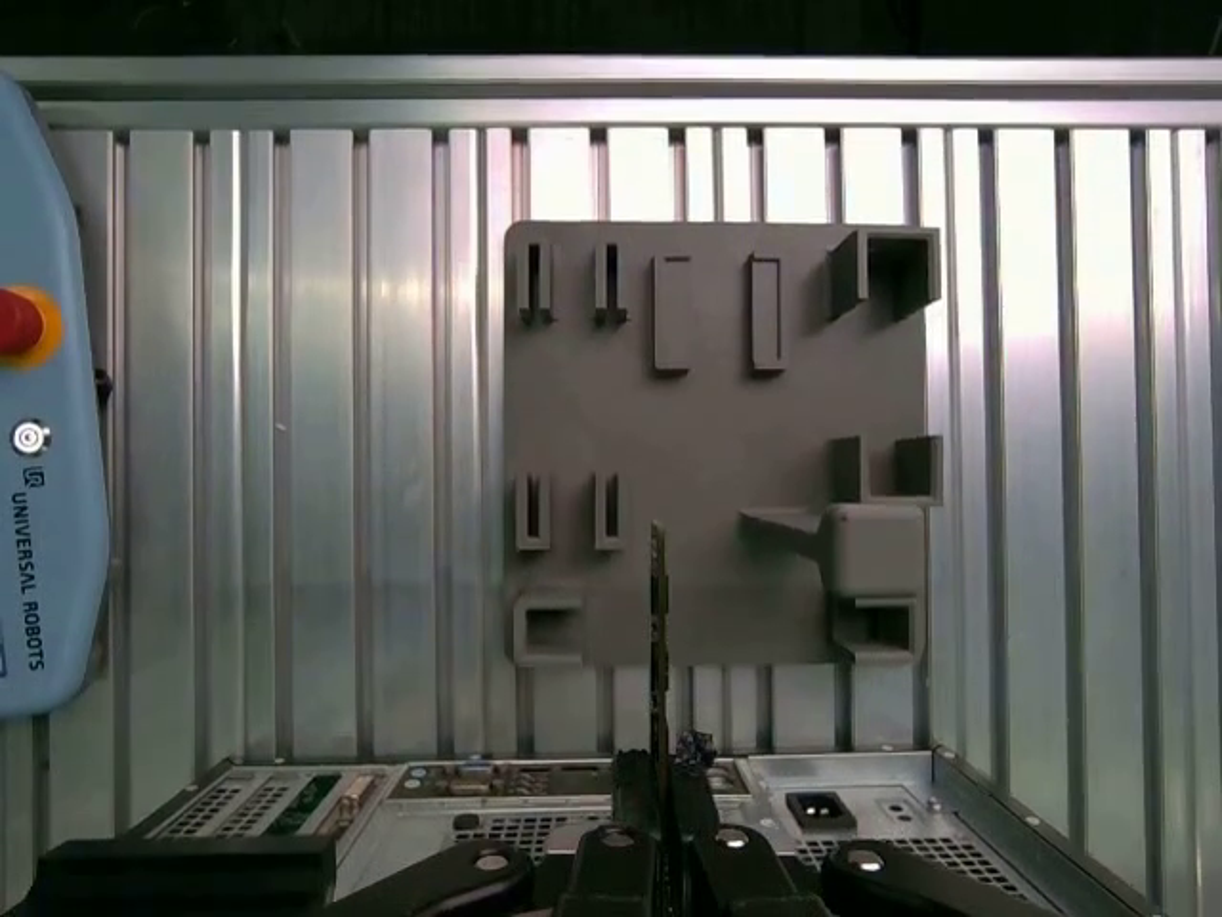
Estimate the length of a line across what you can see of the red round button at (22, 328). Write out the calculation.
Actual span ≈ 2.5 cm
Edge pixels: (22, 297), (22, 354)
Span in pixels = 354 − 297 = 57 px
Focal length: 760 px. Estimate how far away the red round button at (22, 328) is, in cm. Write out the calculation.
Distance = focal length × actual span ÷ span in pixels = 760 × 2.5 ÷ 57 = 33.3 cm
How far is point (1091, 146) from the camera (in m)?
0.385
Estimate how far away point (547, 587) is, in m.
0.367
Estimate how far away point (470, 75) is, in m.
0.377
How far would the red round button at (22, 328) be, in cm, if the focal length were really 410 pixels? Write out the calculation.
Distance = focal length × actual span ÷ span in pixels = 410 × 2.5 ÷ 57 = 18.0 cm
